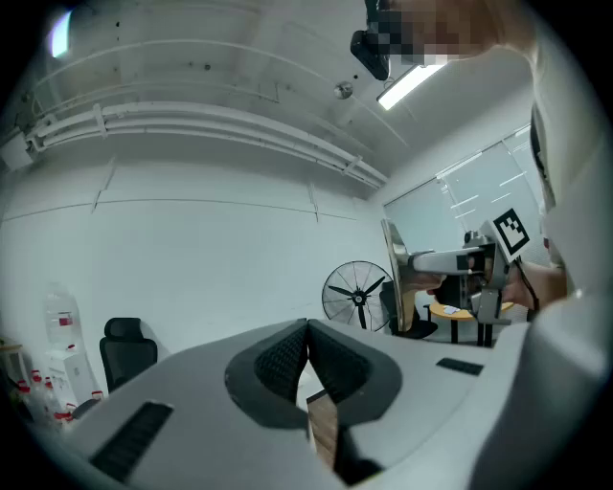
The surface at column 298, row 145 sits 1.50 m from the camera.
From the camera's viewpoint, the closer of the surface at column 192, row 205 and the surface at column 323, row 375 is the surface at column 323, row 375.
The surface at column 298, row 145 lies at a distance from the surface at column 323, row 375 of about 1.91 m.
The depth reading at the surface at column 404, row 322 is 0.17 m.
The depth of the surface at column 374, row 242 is 2.48 m.
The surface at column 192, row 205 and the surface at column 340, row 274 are 1.70 m apart.
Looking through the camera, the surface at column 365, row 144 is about 2.59 m away.
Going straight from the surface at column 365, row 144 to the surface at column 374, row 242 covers 2.12 m.
